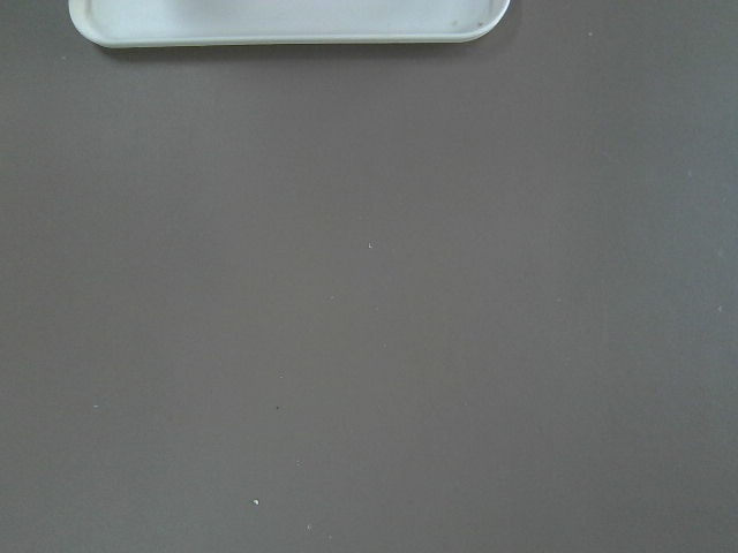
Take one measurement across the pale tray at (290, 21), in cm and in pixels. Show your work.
Actual size ≈ 29.6 cm
Opposite edges: (73, 24), (497, 24)
Size in pixels = 497 - 73 = 424 px
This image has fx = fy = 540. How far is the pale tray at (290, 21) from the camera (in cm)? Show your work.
Distance = focal length · actual size / size in pixels = 540 · 29.6 / 424 = 37.7 cm
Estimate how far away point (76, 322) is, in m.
0.37
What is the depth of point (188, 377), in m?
0.36
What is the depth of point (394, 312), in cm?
35.0
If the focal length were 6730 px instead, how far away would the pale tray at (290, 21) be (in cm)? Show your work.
Distance = focal length · actual size / size in pixels = 6730 · 29.6 / 424 = 469.8 cm
